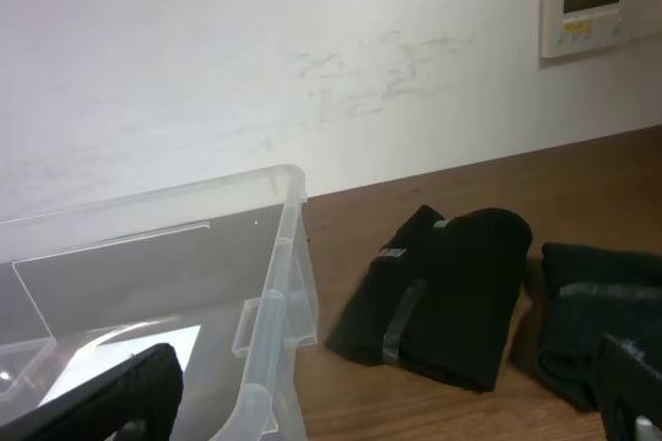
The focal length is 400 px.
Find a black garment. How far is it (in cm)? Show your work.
Pixel: (461, 263)
Endpoints: (369, 270), (512, 306)
Apparent size = √((512 - 369)² + (306 - 270)²) = 147 px
Real size ≈ 12.4 cm
Distance = focal length · real size / apparent size = 400 · 12.4 / 147 = 33.7 cm
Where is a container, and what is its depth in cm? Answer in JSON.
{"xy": [172, 265], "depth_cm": 38.5}
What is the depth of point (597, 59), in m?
0.591
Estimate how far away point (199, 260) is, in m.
0.386
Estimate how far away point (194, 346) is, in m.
0.367
